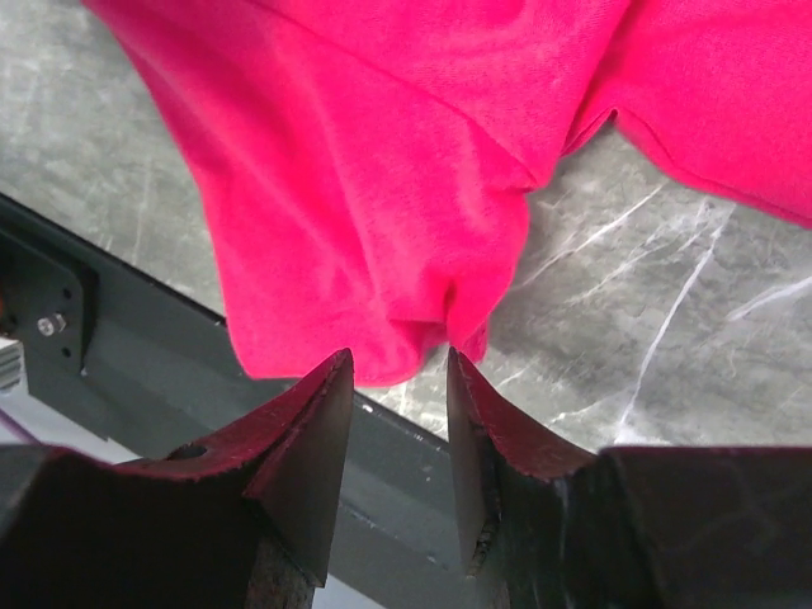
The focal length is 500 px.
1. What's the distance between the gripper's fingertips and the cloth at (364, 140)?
Roughly 7.1cm.
